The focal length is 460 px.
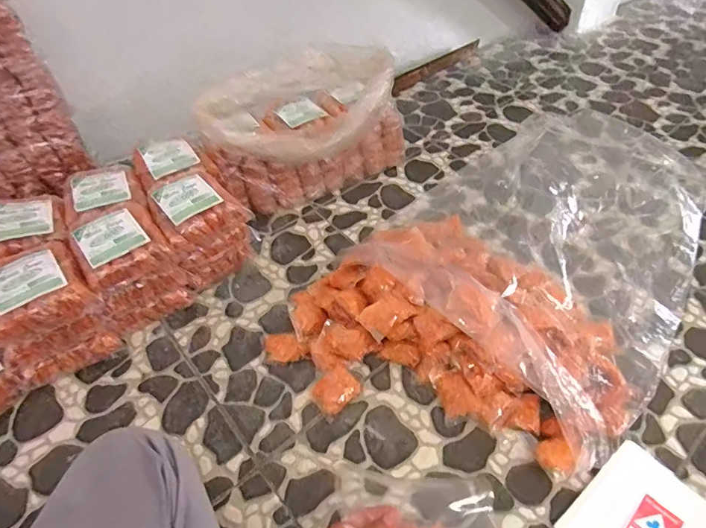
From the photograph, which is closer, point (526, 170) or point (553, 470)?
point (553, 470)

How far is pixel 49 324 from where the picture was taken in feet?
2.259

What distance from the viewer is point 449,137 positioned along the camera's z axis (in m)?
1.255

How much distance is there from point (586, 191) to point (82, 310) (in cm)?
102.3

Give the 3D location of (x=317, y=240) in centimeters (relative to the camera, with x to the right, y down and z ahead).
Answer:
(-7.8, -5.1, 100.3)

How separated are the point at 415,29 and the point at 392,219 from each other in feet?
2.548

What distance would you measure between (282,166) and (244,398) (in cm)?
48.5

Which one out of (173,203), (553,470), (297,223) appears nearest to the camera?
(553,470)

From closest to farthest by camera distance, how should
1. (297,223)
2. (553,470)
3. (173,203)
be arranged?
(553,470) → (173,203) → (297,223)

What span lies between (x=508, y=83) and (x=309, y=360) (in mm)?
1150

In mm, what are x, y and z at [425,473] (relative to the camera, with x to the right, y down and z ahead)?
(105, 304, 668)

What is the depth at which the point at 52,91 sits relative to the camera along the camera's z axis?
3.031 feet

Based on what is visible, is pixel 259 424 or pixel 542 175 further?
pixel 542 175

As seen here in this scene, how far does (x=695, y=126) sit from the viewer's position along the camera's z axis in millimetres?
1228

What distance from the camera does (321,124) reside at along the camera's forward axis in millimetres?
978

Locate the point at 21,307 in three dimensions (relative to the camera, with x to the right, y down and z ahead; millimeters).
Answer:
(-480, 62, 670)

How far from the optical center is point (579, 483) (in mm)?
646

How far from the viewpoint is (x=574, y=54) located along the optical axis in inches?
60.90

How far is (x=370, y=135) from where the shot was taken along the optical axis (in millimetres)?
1057

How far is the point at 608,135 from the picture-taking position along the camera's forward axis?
120.6 cm

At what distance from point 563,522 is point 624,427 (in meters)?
0.159

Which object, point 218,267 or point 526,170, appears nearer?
point 218,267

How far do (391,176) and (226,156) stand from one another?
436 mm
